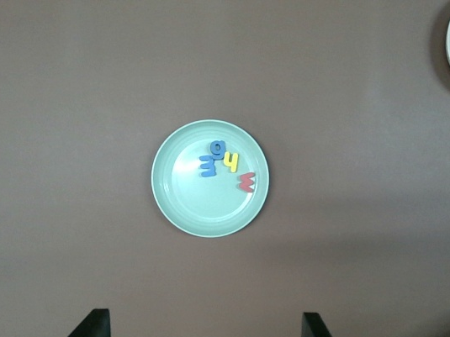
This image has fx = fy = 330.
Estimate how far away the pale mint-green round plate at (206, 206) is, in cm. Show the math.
Real span ~ 20.0 cm
Opposite edges: (210, 120), (210, 237)
Apparent span = 237 - 120 = 117 px
Distance from the camera = focal length * real span / apparent span = 330 * 20.0 / 117 = 56.4 cm
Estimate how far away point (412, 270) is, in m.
0.59
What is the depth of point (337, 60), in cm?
55.8
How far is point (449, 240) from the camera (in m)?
0.58
